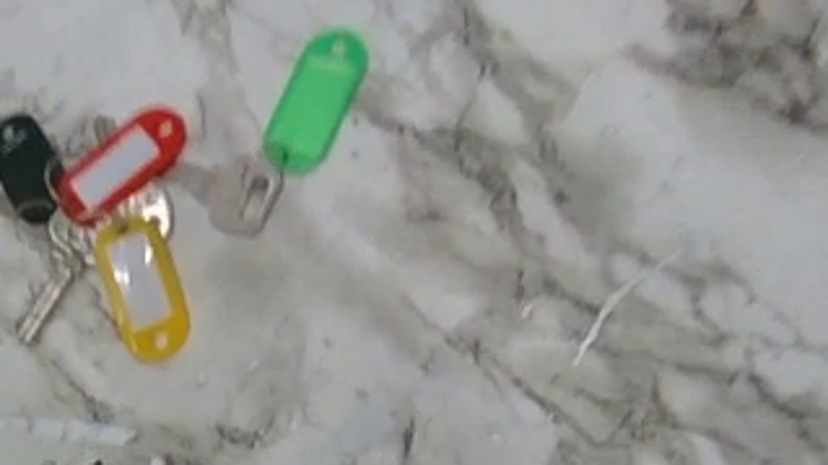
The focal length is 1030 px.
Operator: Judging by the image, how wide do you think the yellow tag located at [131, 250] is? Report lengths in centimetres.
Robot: 2.2 centimetres
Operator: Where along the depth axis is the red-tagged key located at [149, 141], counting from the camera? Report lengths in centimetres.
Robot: 33.1 centimetres
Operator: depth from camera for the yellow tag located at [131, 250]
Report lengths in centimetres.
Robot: 32.1 centimetres
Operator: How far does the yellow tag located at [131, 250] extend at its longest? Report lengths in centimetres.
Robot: 4.8 centimetres
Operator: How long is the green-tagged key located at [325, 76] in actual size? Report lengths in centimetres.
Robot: 4.8 centimetres
